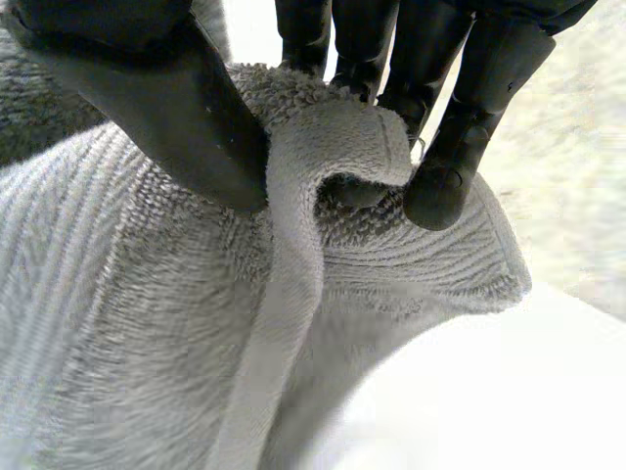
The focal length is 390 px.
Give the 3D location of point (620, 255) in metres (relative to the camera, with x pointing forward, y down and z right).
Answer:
(0.482, 0.029, 0.393)

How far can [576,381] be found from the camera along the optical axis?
355 mm

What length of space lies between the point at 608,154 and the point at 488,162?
0.155 m

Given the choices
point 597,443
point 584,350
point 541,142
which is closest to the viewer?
point 597,443

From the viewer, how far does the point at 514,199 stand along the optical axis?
22.70 inches

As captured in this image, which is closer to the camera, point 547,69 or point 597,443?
point 597,443

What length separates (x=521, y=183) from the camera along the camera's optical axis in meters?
0.568

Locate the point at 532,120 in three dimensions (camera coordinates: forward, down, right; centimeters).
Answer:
(55.1, -16.0, 32.1)

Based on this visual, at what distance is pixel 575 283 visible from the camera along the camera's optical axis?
0.521m

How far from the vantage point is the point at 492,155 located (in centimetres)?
59.8

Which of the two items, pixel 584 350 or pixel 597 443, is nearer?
pixel 597 443

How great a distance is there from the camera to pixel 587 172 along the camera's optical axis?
1.651 feet

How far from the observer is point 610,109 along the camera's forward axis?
481 millimetres

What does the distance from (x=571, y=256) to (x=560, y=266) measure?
0.021m

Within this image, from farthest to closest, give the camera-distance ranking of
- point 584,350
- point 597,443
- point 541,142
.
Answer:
point 541,142 → point 584,350 → point 597,443

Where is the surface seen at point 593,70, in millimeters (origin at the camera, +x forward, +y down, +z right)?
(491, -208, 365)

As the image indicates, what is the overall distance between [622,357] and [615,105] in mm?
304

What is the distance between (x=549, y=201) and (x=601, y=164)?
0.246 feet

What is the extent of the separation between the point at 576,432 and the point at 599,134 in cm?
37.6

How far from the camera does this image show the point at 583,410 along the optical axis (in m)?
0.324

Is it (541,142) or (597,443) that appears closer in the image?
(597,443)

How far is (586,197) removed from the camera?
1.659 ft

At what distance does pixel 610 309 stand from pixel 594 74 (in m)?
0.303
